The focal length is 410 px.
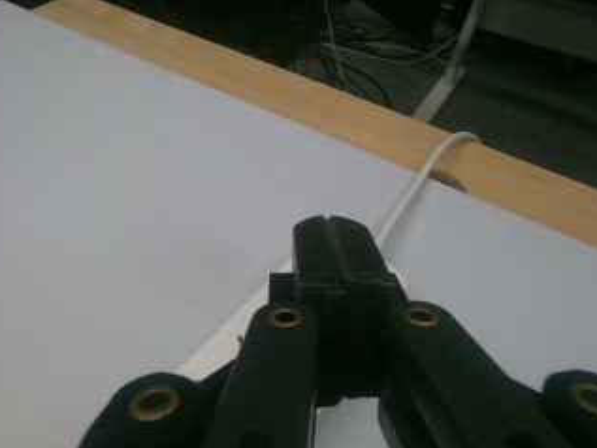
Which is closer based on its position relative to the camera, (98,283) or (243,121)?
(98,283)

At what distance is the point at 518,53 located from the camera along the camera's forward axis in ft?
6.053

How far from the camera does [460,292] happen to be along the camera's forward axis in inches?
11.08

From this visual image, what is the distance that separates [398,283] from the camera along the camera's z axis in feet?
0.262

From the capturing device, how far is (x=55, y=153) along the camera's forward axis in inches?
12.88

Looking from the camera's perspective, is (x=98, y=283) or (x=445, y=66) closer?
(x=98, y=283)

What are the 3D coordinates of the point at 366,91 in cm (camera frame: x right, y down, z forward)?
(27.0, -53.1, 164.6)

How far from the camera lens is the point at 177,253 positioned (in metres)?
0.278

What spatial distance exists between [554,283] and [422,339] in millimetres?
279

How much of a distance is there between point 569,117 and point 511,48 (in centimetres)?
45.2

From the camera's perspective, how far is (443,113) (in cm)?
155.4

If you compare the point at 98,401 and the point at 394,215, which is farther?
the point at 394,215

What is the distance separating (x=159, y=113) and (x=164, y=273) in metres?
0.173

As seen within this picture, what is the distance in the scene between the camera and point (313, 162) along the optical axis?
1.137ft

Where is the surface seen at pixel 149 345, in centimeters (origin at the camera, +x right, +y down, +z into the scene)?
(-8.8, 7.2, 23.7)

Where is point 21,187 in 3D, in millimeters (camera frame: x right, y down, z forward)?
(-211, -28, 301)

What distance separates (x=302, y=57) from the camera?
1768mm

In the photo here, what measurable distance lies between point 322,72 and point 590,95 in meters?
1.106

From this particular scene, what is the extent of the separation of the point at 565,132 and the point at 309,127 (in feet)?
5.015

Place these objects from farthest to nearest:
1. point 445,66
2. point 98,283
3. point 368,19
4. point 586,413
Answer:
point 368,19 > point 445,66 > point 98,283 > point 586,413

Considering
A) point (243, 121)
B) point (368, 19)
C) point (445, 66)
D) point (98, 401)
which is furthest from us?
point (368, 19)

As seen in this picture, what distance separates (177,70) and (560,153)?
1.469 m

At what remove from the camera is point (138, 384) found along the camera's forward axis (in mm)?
59
